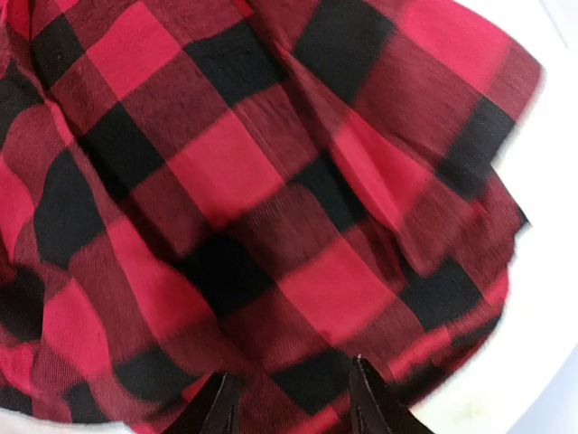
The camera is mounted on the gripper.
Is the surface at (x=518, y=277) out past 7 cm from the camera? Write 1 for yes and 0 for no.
1
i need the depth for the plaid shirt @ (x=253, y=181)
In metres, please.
Around 0.136 m.
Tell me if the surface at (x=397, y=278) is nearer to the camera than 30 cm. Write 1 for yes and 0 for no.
1
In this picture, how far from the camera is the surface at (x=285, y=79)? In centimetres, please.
Estimated at 13.7 cm.
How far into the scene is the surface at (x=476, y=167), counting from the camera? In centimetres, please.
9.6 cm, roughly.
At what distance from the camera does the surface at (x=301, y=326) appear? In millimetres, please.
That's 138 mm.
